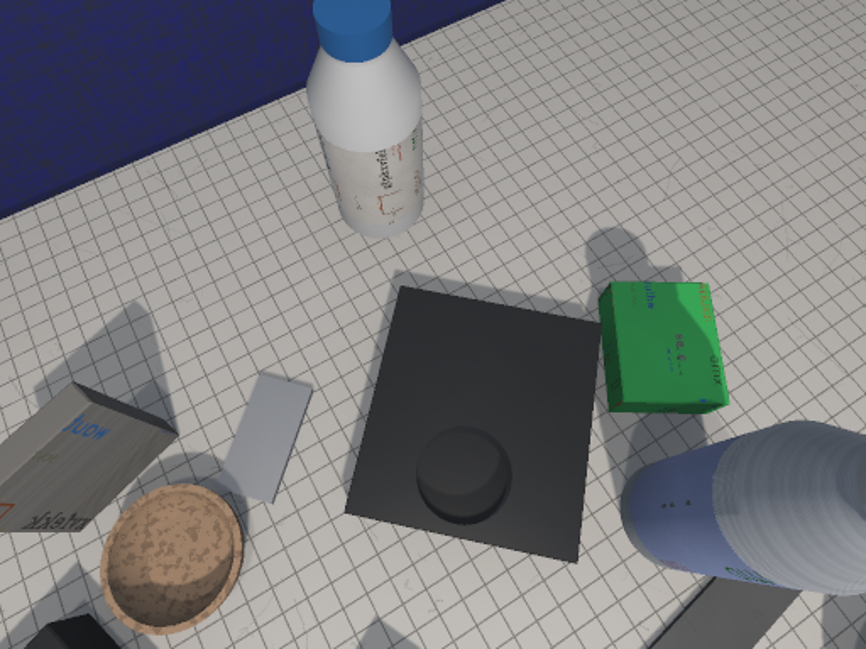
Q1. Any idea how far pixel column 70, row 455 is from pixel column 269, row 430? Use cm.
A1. 8.6 centimetres

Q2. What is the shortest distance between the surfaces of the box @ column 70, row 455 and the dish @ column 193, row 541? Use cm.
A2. 1.8 centimetres

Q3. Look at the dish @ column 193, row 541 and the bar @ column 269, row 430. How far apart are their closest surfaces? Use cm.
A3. 0.6 centimetres

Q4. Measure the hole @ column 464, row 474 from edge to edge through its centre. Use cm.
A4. 4.5 centimetres

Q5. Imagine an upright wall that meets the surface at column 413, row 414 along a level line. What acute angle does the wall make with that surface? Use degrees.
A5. 90 degrees

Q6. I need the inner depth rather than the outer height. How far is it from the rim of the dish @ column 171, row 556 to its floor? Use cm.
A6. 2.0 centimetres

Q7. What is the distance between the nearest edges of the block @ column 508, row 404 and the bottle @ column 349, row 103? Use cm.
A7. 4.3 centimetres

